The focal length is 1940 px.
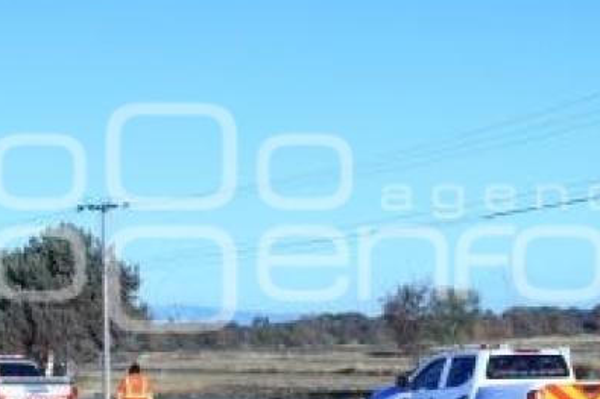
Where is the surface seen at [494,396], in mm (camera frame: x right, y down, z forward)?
(2818, 2867, 28013)

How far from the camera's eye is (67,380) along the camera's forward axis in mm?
42925

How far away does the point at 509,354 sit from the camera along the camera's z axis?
28.8 meters

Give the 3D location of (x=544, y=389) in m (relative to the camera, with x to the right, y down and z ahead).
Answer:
(3.45, 2.68, 27.21)

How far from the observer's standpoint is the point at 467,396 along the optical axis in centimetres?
2849

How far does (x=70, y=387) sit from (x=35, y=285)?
38167mm

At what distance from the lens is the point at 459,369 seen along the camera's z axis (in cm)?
2918

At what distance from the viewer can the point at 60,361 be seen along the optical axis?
78.9 meters

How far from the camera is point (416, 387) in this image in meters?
29.9

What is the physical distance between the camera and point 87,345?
79.8 metres

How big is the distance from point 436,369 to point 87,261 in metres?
52.0

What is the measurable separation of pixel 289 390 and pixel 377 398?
1673 inches

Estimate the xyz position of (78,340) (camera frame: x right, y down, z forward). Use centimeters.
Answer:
(-901, 575, 7960)

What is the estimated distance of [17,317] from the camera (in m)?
79.3

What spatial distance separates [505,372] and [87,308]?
5184cm

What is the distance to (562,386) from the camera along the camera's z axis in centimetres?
2736
